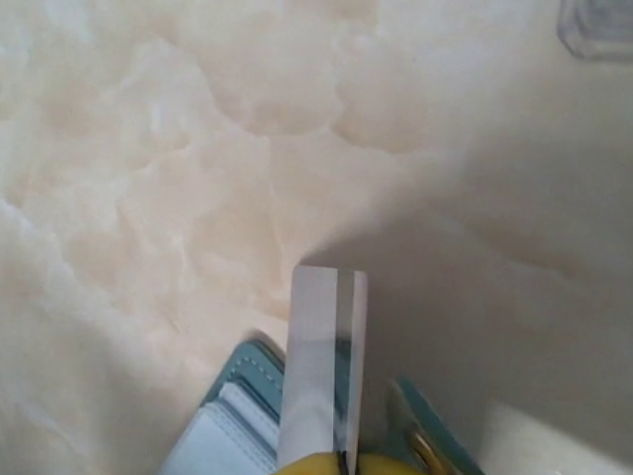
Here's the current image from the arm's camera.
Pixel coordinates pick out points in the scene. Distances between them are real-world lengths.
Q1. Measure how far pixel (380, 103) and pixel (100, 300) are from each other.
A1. 10.4 cm

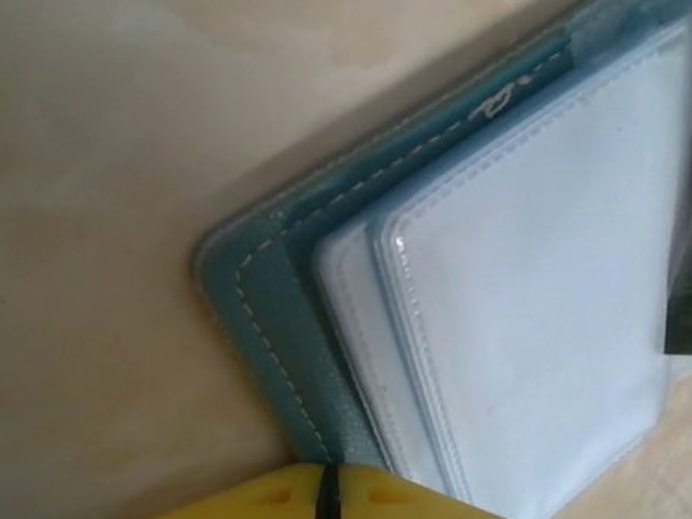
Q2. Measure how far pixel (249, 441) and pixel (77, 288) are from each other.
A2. 3.5 cm

